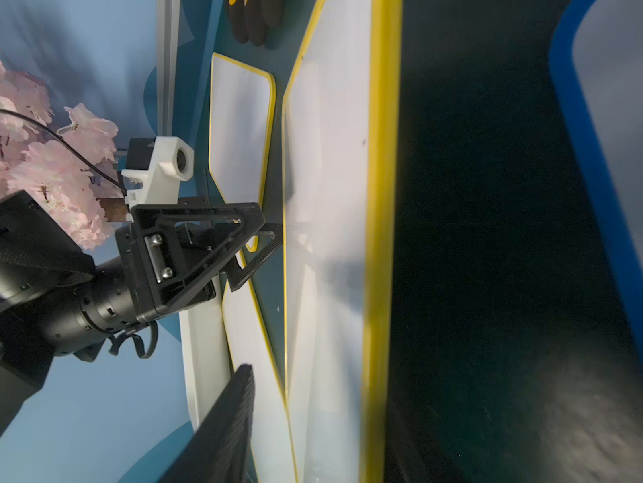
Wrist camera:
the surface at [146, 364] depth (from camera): 68.6 cm
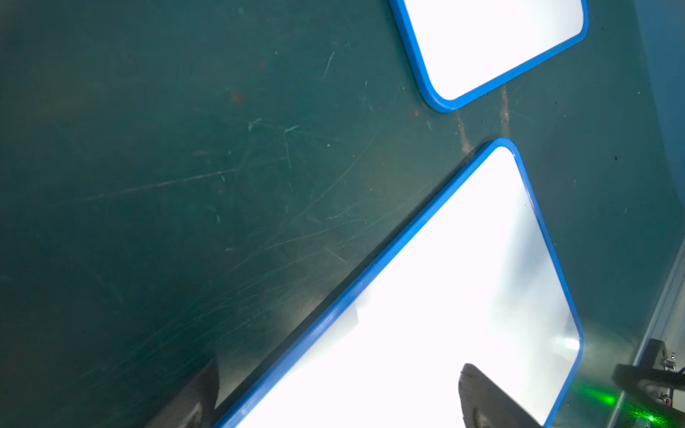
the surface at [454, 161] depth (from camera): 15.4 cm
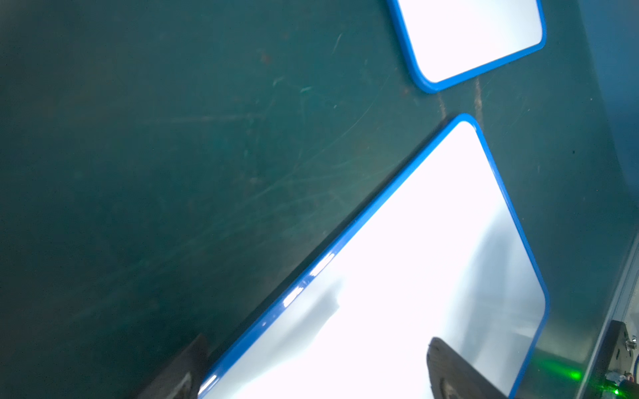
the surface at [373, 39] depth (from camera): 13.7 cm
